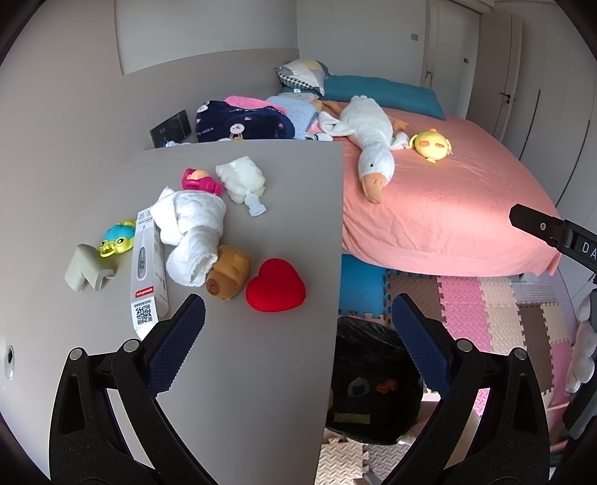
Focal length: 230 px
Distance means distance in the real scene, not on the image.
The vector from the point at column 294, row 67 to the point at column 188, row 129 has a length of 1.353 metres.
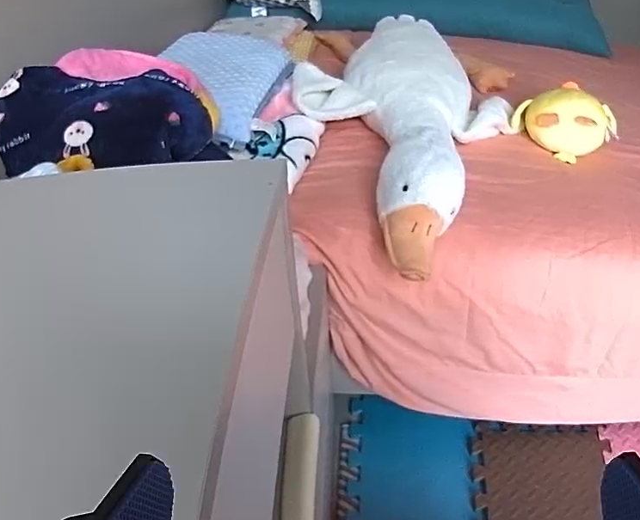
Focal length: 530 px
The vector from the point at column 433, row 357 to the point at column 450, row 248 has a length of 0.208 metres.
